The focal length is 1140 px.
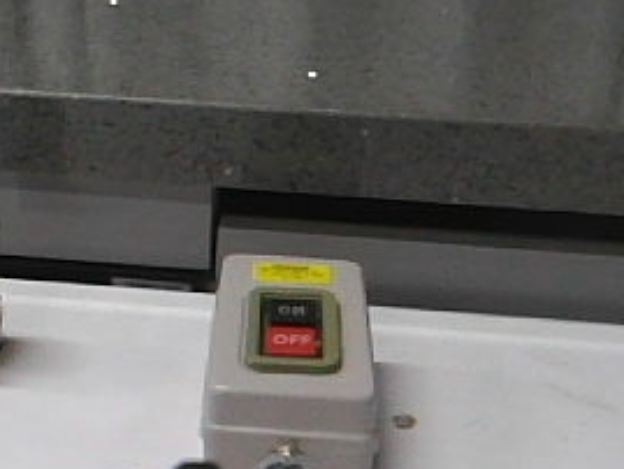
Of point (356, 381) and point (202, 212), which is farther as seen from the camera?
point (202, 212)

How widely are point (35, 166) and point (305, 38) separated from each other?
16.6cm

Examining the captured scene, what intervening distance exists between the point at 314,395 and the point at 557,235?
195mm

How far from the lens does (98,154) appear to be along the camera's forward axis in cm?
49.8

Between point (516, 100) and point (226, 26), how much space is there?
168 mm

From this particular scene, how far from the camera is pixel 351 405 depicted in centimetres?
38.0

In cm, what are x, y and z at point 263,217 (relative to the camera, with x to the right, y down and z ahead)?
(-2.3, -0.8, 53.2)

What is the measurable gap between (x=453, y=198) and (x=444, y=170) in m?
0.01

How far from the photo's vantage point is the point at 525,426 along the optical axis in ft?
1.51

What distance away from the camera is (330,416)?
38.1cm

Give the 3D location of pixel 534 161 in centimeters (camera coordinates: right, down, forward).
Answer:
(9.1, -3.0, 49.5)

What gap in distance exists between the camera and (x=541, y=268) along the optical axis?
0.53 meters

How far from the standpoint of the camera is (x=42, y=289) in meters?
0.53

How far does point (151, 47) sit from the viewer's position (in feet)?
1.85

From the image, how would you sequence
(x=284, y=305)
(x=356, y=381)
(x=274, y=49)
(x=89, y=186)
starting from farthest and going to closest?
(x=274, y=49) → (x=89, y=186) → (x=284, y=305) → (x=356, y=381)

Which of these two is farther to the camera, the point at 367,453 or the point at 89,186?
the point at 89,186

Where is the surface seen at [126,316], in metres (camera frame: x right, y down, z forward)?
(-0.084, 0.037, 0.512)

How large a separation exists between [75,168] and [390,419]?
0.18 m

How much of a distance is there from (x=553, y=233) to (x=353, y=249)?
8.8 cm

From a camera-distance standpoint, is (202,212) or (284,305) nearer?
(284,305)

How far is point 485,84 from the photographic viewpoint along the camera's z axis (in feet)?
1.77

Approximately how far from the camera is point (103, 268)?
21.29 inches

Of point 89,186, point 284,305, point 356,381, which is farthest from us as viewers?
point 89,186
